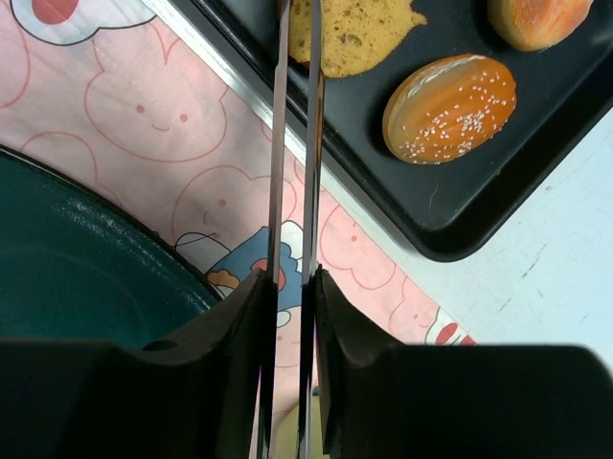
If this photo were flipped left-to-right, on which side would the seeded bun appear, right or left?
Left.
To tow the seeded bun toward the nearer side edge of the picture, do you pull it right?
Yes.
